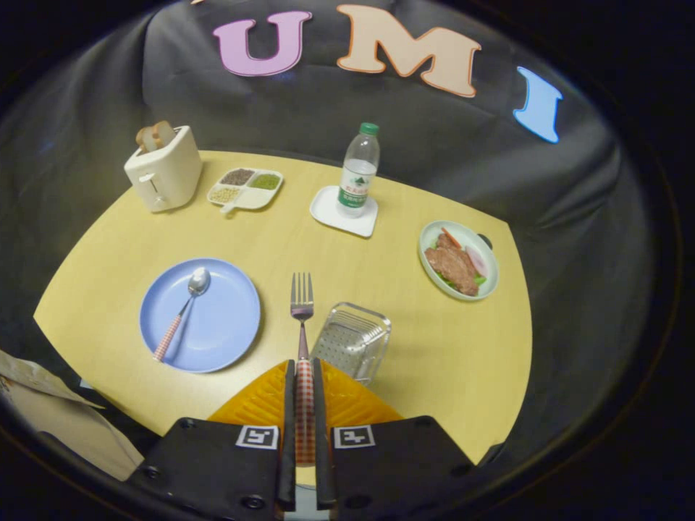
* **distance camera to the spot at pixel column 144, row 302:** 274 millimeters.
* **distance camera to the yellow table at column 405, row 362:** 339 millimeters.
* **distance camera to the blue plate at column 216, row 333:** 306 millimeters.
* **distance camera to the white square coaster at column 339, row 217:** 509 millimeters.
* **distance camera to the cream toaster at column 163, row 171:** 349 millimeters.
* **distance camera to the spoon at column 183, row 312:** 296 millimeters.
